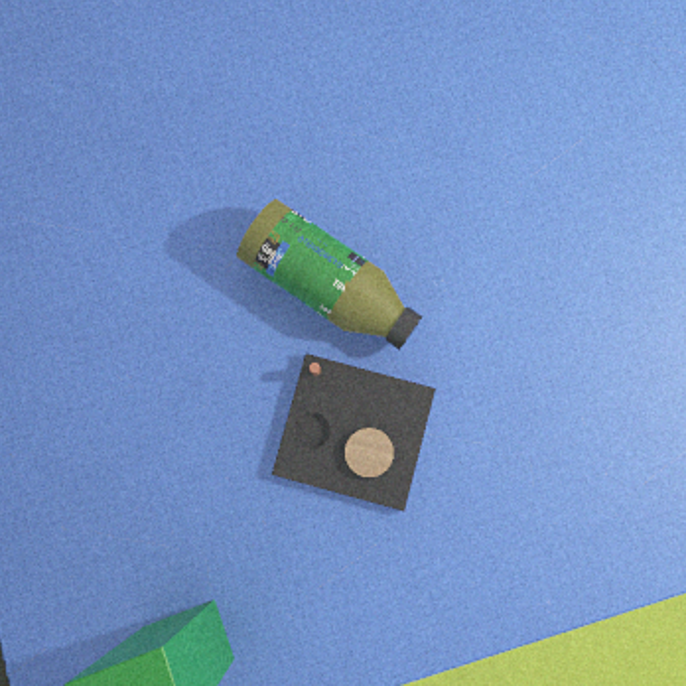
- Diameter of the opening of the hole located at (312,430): 3 cm
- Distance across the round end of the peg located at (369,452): 4 cm
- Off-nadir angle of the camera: 8°
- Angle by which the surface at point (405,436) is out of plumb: 90°
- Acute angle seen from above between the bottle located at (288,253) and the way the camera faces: 51°
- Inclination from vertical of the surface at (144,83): 90°
